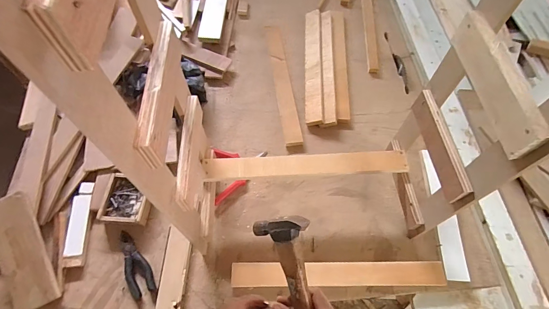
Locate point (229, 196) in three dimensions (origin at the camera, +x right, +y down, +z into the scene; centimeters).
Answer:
(-10.6, 9.7, 72.5)

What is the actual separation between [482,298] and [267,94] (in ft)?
2.216

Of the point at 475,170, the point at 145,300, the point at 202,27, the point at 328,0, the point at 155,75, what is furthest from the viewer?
the point at 328,0

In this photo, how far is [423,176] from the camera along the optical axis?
74.3cm

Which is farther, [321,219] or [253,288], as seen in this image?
[321,219]

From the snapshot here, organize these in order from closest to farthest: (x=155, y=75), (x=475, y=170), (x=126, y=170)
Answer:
1. (x=126, y=170)
2. (x=155, y=75)
3. (x=475, y=170)

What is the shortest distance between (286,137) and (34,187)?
1.914 ft

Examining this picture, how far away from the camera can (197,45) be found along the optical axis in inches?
36.56

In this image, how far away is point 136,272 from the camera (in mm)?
641

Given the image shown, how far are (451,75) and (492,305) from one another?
47.4 cm

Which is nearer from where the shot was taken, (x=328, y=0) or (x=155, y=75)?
(x=155, y=75)

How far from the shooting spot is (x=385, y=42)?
95.4cm

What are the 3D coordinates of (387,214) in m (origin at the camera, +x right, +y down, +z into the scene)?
(0.257, 0.135, 0.708)

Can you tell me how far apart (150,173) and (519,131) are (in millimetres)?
411

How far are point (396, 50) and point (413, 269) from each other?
0.643 meters

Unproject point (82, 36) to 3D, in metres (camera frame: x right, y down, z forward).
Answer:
(-0.125, -0.077, 0.204)

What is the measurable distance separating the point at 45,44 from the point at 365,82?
0.816 m

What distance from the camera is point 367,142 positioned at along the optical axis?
31.33 inches

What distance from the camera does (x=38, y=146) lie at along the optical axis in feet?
2.399

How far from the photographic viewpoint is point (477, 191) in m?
0.444

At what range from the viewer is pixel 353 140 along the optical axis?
0.806 m

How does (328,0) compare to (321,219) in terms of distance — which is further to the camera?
(328,0)

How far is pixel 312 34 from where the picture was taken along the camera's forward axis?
37.60 inches
